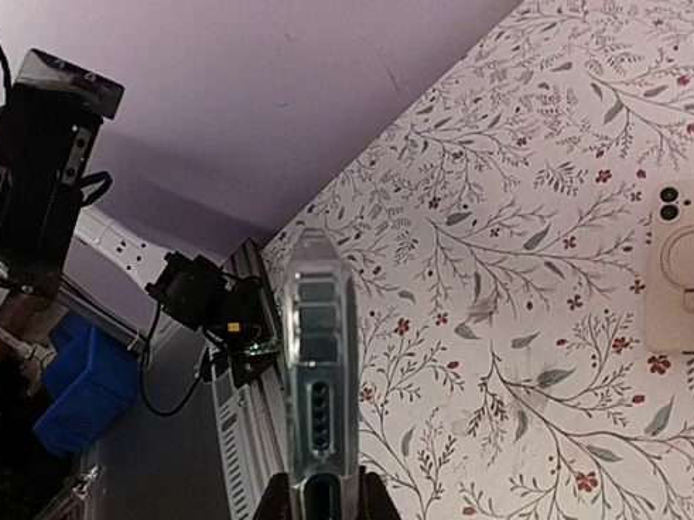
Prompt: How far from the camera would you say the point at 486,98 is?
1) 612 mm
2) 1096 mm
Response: 1

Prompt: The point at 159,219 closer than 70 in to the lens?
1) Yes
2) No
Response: 1

